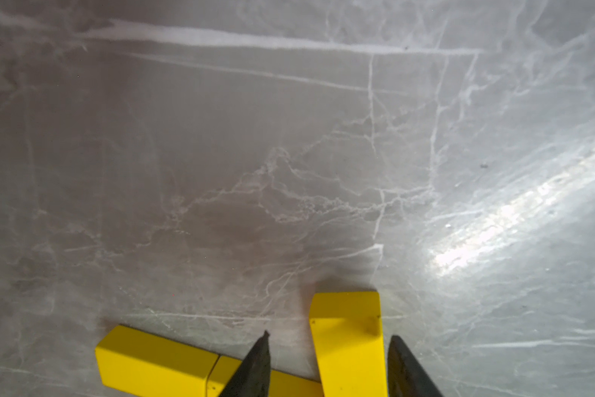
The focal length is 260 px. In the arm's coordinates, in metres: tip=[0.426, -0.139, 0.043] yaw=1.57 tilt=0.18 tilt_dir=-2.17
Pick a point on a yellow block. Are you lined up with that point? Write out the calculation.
Yellow block: pixel (344, 315)
Going straight down, the gripper lands at: (335, 326)
Offset right in the picture ≈ 0.004 m
Offset up in the picture ≈ 0.004 m
Picture right, in the arm's axes = (cos(yaw), sin(yaw)) = (cos(1.57), sin(1.57)) = (0.001, 1.000)
Picture up, in the arm's axes = (-sin(yaw), cos(yaw)) = (-1.000, 0.001)
Move = offset right × picture right + offset up × picture up = 0.004 × (0.001, 1.000) + 0.004 × (-1.000, 0.001) = (-0.004, 0.004) m
Target = tip + move = (0.426, -0.139) + (-0.004, 0.004) = (0.422, -0.135) m
Length of the move = √((-0.004)² + 0.004²) = 0.006 m
Lined up (within 0.02 m)? 0.006 < 0.02, so yes
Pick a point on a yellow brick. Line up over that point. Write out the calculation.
Yellow brick: pixel (153, 367)
Going straight down, the gripper lands at: (335, 326)
Offset right in the picture ≈ -0.093 m
Offset up in the picture ≈ -0.038 m
Picture right, in the arm's axes = (cos(yaw), sin(yaw)) = (cos(1.57), sin(1.57)) = (0.001, 1.000)
Picture up, in the arm's axes = (-sin(yaw), cos(yaw)) = (-1.000, 0.001)
Move = offset right × picture right + offset up × picture up = -0.093 × (0.001, 1.000) + (-0.038) × (-1.000, 0.001) = (0.038, -0.093) m
Target = tip + move = (0.426, -0.139) + (0.038, -0.093) = (0.464, -0.232) m
Length of the move = √(0.038² + (-0.093)²) = 0.100 m
Lined up already (within 0.02 m)? 0.100 ≥ 0.02, so no
